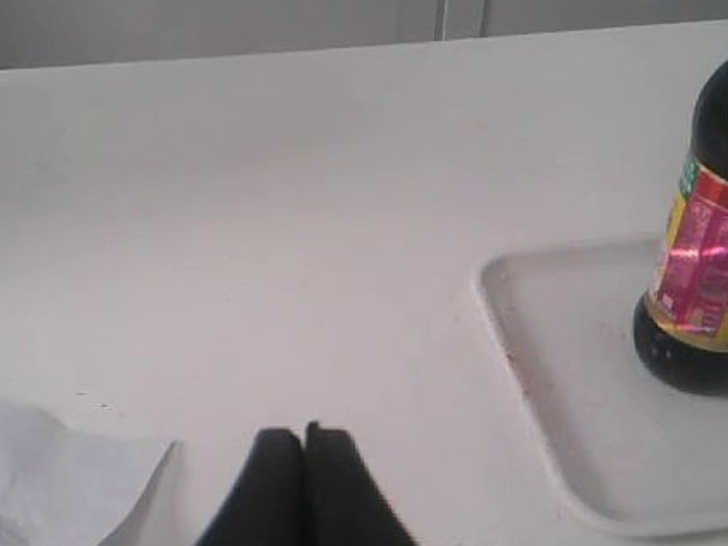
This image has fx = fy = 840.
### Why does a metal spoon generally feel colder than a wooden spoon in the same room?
Metal conducts heat away from the hand more quickly than wood does.

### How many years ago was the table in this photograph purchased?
The photograph cannot show that.

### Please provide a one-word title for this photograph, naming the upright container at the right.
Bottle

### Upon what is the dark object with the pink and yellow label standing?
A shallow white tray

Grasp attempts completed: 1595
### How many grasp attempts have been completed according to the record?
1595 grasp attempts

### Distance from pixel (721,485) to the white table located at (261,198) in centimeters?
33 cm

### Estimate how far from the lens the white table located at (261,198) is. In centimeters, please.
58 cm

